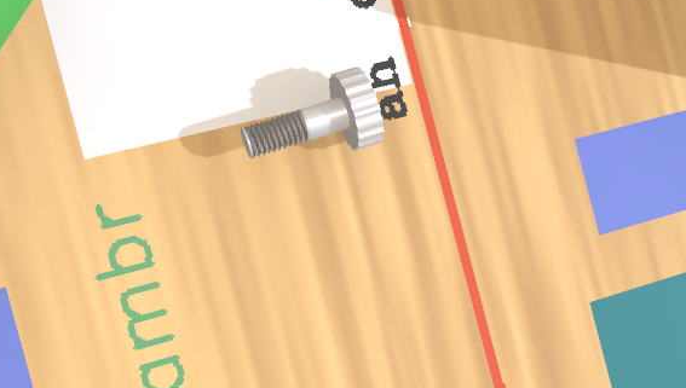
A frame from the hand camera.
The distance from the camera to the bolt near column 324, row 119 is 0.16 meters.
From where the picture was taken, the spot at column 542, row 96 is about 0.18 meters away.
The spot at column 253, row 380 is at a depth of 0.17 meters.
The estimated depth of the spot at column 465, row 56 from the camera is 0.18 meters.
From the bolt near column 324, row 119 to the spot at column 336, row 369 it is 0.05 meters.
